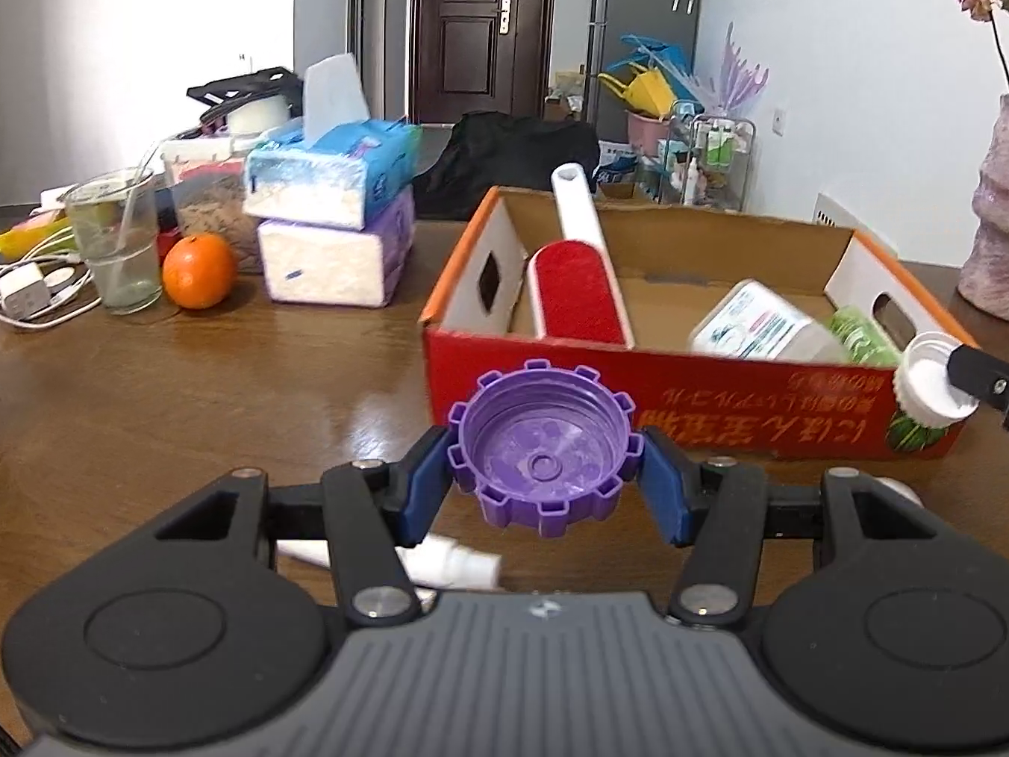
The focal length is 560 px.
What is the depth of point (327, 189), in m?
0.36
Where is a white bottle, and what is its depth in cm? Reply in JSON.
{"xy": [755, 324], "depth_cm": 31.4}
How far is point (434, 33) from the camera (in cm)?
415.6
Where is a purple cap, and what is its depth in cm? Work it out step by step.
Location: (548, 449)
Edge pixels: (455, 475), (630, 422)
Apparent size = √((630 − 455)² + (475 − 422)²) = 183 px
Physical size ≈ 4.6 cm
Depth = focal length × physical size / apparent size = 560 × 4.6 / 183 = 14.1 cm
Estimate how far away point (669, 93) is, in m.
2.39
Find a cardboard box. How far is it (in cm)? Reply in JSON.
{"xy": [676, 260], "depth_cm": 47.3}
